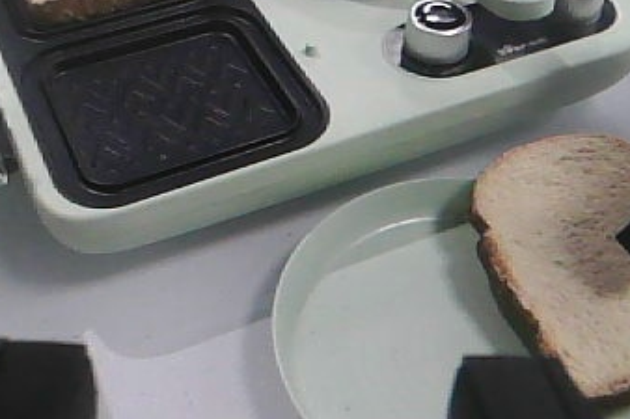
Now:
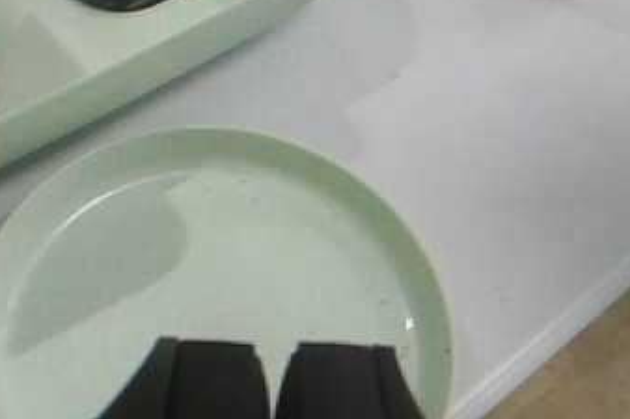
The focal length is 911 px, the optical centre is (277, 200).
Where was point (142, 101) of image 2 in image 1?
[435, 162]
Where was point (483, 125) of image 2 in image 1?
out of view
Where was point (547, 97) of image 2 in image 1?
out of view
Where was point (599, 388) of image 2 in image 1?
out of view
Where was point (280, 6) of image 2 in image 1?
[568, 92]
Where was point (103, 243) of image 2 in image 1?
[390, 263]
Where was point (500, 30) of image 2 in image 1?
out of view
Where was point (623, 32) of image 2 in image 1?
out of view
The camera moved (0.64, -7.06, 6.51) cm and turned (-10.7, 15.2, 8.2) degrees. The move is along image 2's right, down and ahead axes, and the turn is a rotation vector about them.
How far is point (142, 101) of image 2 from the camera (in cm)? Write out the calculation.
In image 1: (435, 162)
Lens distortion: small
Without the rotation = (435, 162) rotated by (10.7, -15.2, -8.2) degrees = (173, -16)
Disparity in y = -16 − 101 = -117 px
Pixels from centre = -16 − 200 = -216 px
Depth = (focal length × move down − pixels from centre × move ahead) / disparity = (911 × (-7.06) − (-216) × 6.51) / (-117) = (-6431.66 − (-1406.16)) / (-117) = -5025.5 / (-117) = 43.0 cm
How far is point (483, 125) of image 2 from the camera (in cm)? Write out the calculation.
In image 1: out of view, so can't triangulate
Depth ≈ 44.9 cm
